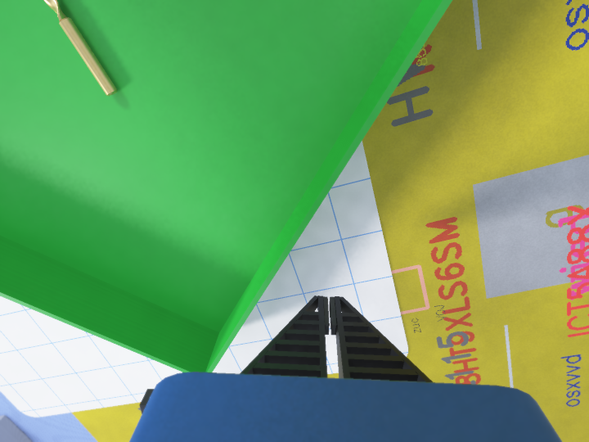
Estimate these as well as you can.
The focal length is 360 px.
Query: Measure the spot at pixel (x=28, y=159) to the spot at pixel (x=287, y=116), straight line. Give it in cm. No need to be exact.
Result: Approximately 12 cm
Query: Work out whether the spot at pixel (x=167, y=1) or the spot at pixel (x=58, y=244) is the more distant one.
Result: The spot at pixel (x=58, y=244)
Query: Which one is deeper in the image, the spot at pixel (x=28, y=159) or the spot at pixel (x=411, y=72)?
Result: The spot at pixel (x=28, y=159)
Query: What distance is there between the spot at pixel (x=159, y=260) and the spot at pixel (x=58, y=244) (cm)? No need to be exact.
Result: Approximately 5 cm
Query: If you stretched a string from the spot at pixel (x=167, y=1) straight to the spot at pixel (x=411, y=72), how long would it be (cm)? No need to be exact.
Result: Approximately 9 cm
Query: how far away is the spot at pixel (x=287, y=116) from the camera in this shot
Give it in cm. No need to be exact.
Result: Approximately 14 cm
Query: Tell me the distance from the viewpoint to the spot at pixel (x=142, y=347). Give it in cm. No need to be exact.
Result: Approximately 17 cm
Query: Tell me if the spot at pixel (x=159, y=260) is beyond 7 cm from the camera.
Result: Yep
